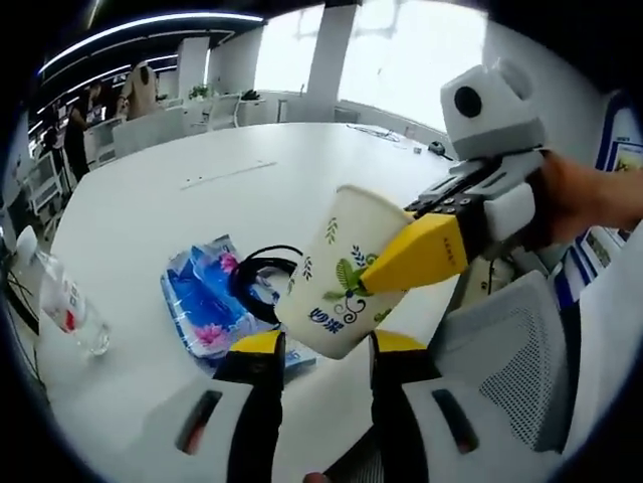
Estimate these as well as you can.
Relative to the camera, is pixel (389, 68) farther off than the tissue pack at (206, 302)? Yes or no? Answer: yes
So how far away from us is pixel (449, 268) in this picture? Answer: 8 cm
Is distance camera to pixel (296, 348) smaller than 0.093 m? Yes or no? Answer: no
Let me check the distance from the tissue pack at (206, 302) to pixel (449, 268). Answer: 22 cm
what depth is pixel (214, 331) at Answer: 17 cm
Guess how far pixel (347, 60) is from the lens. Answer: 217 cm
